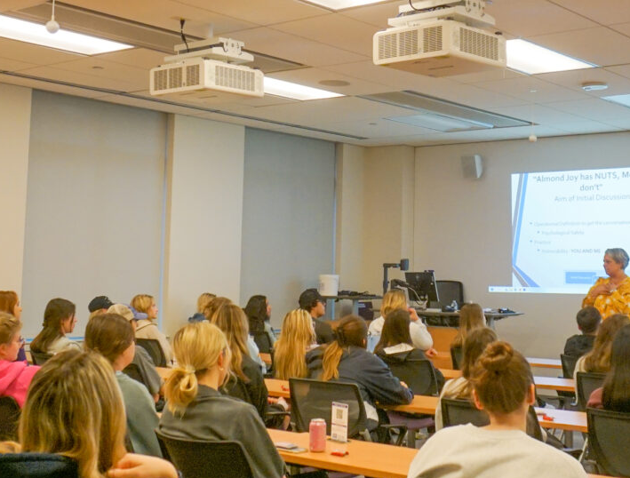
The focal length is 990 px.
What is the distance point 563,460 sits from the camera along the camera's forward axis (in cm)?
289

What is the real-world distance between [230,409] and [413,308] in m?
8.16

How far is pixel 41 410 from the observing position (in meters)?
2.15

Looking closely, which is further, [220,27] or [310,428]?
[220,27]

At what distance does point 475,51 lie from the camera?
5563 millimetres

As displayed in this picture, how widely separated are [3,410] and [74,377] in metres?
2.69

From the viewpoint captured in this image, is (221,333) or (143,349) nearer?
(221,333)

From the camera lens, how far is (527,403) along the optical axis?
3109 mm

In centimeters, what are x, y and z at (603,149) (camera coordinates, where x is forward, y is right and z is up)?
(1176, 337, 106)

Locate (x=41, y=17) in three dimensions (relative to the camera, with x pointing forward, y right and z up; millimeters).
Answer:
(6506, -1839, 1488)

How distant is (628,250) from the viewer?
37.9 ft

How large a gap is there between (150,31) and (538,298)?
6.91 m

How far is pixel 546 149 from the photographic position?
12190 mm

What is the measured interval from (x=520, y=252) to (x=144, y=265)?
4679mm

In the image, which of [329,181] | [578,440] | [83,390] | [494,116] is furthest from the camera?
[329,181]

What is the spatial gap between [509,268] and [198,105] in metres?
4.60

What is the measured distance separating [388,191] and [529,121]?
2.82m

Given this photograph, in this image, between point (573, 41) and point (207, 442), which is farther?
point (573, 41)

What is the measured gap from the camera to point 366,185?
44.4ft

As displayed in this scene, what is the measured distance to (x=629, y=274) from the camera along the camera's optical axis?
455 inches

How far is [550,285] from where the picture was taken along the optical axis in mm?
12070

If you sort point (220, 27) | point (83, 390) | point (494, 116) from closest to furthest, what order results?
point (83, 390), point (220, 27), point (494, 116)

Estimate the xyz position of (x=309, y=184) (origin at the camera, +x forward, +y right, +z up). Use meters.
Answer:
(12.71, -0.07, 0.71)
